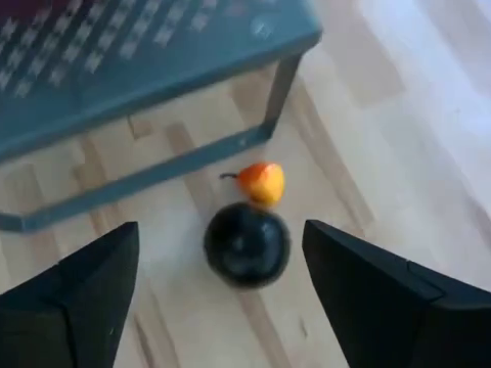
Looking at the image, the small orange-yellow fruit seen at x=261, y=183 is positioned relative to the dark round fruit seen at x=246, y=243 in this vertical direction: up.
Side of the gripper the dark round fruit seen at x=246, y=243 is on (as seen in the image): right
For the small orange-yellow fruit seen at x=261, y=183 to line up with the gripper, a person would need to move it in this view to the left.
